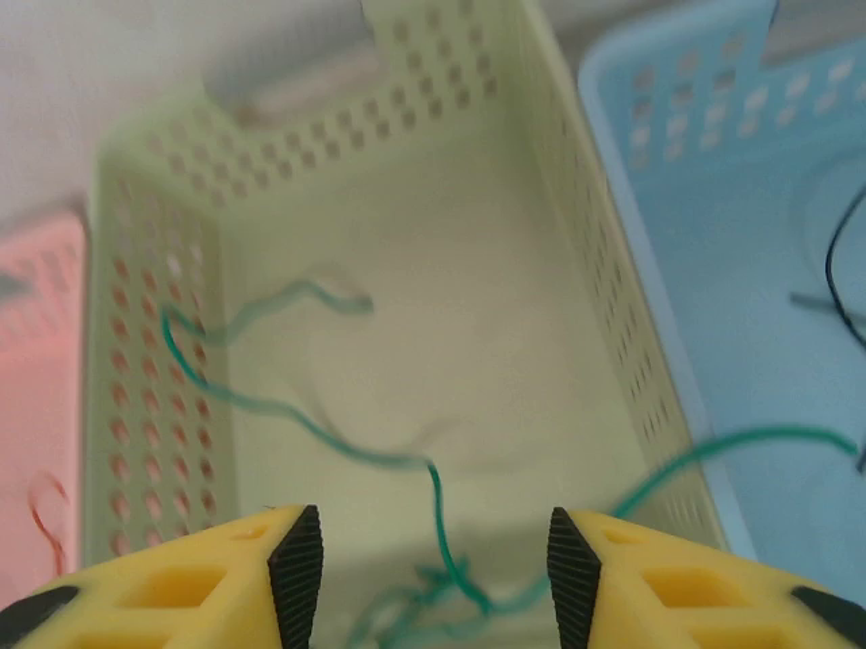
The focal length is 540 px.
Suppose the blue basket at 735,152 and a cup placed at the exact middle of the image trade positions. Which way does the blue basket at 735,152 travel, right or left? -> left
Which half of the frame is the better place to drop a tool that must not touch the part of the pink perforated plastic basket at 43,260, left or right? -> right
